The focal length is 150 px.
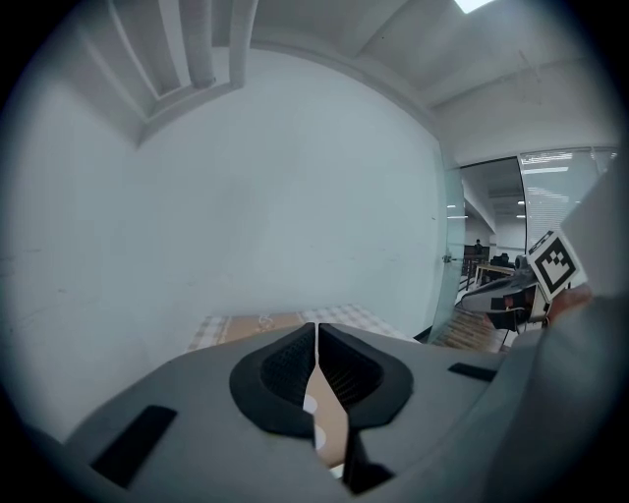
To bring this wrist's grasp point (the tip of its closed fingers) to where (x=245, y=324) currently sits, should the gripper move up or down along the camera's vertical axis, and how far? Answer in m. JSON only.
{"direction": "down", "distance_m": 0.247}

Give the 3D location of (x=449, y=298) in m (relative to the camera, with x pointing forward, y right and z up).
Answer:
(1.503, 1.699, -0.603)

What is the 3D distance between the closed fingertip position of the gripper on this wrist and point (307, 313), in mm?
629

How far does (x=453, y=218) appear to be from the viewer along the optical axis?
1.433 metres

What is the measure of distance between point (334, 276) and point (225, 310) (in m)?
0.620

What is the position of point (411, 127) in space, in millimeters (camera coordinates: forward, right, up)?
(1096, 948, 1271)

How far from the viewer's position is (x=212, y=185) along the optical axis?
0.573 meters

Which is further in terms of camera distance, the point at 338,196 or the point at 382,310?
the point at 382,310

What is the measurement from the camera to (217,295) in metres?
0.622

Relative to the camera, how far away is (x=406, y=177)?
1.074 metres

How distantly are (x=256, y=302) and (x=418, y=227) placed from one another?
1395 millimetres

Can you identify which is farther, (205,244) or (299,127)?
(299,127)

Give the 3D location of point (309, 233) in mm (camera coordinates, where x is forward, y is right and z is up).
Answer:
(786, -48, 98)

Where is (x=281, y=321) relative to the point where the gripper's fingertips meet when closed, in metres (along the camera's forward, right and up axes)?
(0.487, -0.166, -0.250)

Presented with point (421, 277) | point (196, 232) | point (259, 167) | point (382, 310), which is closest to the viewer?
point (196, 232)

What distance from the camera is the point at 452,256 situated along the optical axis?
1.397m

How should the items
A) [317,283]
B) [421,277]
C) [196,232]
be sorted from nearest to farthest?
1. [196,232]
2. [317,283]
3. [421,277]

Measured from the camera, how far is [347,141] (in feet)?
2.708

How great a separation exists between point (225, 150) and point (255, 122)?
0.227 meters

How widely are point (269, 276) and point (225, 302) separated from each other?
0.839 ft

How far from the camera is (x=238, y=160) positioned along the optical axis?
604mm

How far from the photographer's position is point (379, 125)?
36.45 inches

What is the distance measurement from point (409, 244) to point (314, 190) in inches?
36.12

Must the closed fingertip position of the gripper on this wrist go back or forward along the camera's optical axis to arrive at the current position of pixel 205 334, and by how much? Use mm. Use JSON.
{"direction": "forward", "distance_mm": 317}

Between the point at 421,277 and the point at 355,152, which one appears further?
the point at 421,277

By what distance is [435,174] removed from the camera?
1.289 meters

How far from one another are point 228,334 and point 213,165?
742 millimetres
